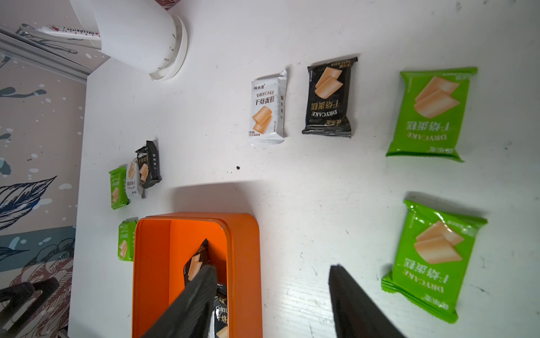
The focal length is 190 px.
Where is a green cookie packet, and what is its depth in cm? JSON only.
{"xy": [119, 196], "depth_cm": 40.3}
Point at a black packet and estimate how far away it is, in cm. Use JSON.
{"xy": [327, 121], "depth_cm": 20.1}
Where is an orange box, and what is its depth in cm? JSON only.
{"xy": [169, 236], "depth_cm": 32.9}
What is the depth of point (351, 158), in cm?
20.0
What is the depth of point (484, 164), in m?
0.152
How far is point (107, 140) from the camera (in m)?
0.481
